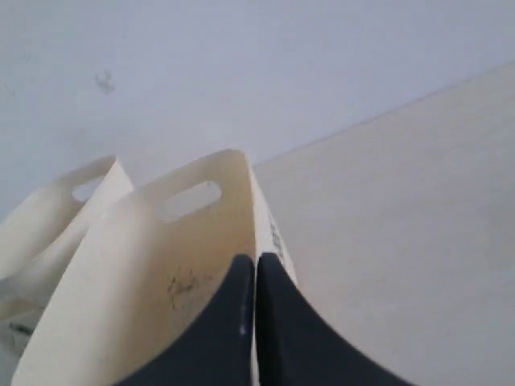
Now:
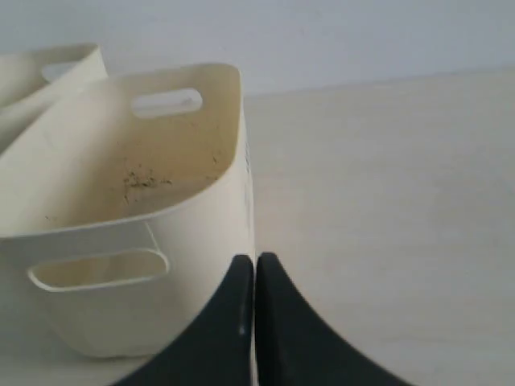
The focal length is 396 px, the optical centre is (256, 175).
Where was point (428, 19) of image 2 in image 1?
[425, 50]
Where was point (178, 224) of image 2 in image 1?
hidden
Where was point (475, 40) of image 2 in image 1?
[480, 55]
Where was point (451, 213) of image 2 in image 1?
[509, 248]
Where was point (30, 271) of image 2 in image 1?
out of view
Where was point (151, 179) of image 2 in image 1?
[193, 280]
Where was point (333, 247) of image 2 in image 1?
[393, 316]
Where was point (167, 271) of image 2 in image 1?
out of view
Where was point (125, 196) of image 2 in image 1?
[175, 303]
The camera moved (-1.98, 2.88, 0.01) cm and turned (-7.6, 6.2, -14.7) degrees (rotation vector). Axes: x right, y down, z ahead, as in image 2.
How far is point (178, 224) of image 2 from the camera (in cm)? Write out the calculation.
Same point in image 1: hidden, so can't triangulate
Estimated depth ≈ 21.6 cm
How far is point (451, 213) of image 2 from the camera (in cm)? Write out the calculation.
Same point in image 1: (509, 248)
Lens distortion: small
With the camera's turn undone = (509, 248) rotated by (7.6, -6.2, 14.7) degrees = (430, 244)
Parallax in y = 244 - 213 = 31 px
Pixels from centre = 244 - 175 = 69 px
Depth = (focal length · move down - pixels from centre · move ahead) / parallax = (396 · 2.88 - 69 · 0.01) / 31 = (1140.48 - 0.69) / 31 = 1139.79 / 31 = 36.8 cm
